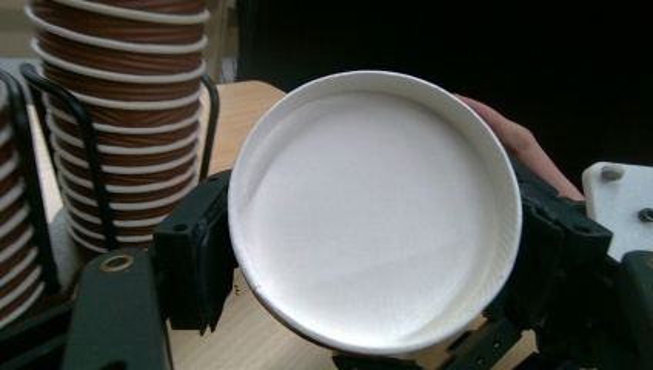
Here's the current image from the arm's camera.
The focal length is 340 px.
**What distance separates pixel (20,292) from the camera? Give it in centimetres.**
The depth is 18.1 cm.

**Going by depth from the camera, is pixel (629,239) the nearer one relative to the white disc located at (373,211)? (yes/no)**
no

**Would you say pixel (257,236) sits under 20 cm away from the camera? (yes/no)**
yes

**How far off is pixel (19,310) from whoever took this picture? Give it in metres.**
Depth: 0.184 m.

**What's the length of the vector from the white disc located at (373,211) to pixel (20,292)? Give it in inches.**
8.2 in

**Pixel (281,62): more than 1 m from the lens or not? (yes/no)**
yes

